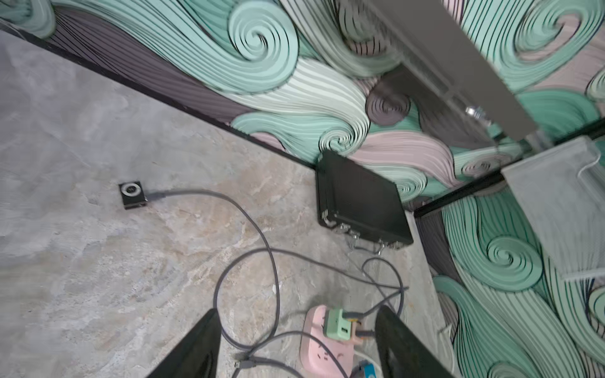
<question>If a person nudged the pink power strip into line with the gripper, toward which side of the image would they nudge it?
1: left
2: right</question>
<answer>1</answer>
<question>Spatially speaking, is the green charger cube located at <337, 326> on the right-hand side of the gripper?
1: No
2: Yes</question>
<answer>2</answer>
